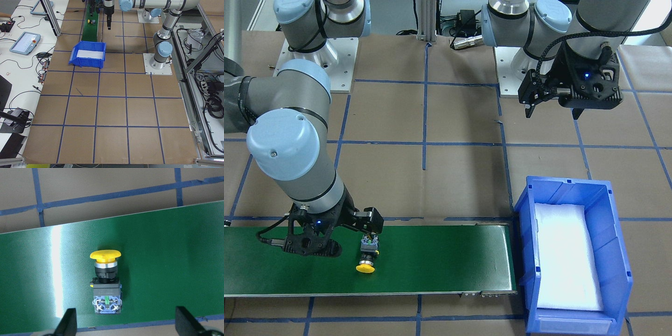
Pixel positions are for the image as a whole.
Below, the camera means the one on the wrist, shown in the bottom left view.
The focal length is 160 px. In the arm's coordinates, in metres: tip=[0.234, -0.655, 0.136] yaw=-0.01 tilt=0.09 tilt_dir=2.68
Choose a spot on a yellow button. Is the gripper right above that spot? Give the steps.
Yellow button: at (105, 280)
Spot straight below the gripper: (125, 291)
Offset right in the picture ≈ -0.024 m
Offset up in the picture ≈ 0.021 m
Picture right, in the arm's axes = (cos(yaw), sin(yaw)) = (cos(-0.01), sin(-0.01)) = (1.000, -0.010)
Picture up, in the arm's axes = (-sin(yaw), cos(yaw)) = (0.010, 1.000)
Move = offset right × picture right + offset up × picture up = -0.024 × (1.000, -0.010) + 0.021 × (0.010, 1.000) = (-0.024, 0.021) m
Goal = tip + move = (0.234, -0.655) + (-0.024, 0.021) = (0.210, -0.634) m
Length of the move = √((-0.024)² + 0.021²) = 0.032 m
Lined up (within 0.02 m)? 0.032 ≥ 0.02, so no
